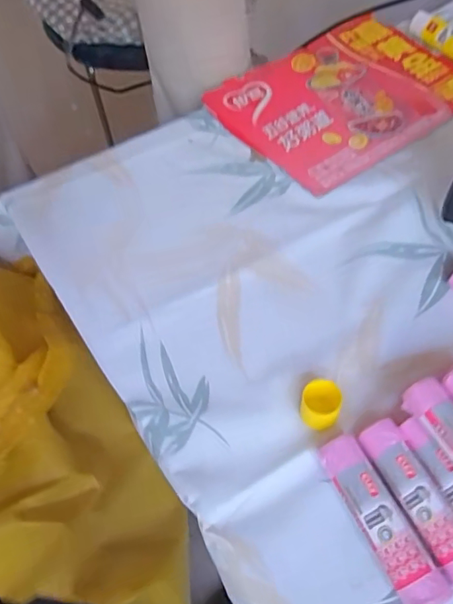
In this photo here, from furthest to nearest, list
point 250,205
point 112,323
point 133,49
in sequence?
point 133,49 > point 250,205 > point 112,323

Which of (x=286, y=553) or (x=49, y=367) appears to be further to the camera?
(x=49, y=367)

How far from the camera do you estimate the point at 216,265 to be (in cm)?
46.5

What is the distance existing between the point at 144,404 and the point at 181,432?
1.50 inches

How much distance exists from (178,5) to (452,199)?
383mm

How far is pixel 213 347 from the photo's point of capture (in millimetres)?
415

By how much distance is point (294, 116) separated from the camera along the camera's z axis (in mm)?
568

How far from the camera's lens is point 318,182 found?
1.679 ft

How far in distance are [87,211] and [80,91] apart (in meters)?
1.062

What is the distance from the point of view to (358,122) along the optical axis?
0.562 metres

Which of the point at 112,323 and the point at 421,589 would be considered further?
the point at 112,323

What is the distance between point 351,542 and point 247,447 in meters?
0.098

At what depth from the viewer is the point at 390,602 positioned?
0.968ft

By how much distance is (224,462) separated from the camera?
355mm

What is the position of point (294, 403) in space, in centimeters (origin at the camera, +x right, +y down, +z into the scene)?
(5.4, 7.9, 38.0)

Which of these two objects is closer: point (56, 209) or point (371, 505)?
point (371, 505)

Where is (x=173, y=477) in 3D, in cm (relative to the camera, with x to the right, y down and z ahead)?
(-3.8, 12.8, 35.2)

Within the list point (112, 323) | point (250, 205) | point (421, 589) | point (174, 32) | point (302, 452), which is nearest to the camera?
point (421, 589)

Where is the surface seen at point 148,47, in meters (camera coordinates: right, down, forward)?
(-0.090, -0.298, 0.638)

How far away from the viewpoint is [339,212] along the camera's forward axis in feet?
1.631

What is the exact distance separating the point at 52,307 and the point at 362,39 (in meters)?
0.502

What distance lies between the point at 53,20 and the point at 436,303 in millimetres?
662

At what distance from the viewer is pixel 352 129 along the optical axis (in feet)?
1.817
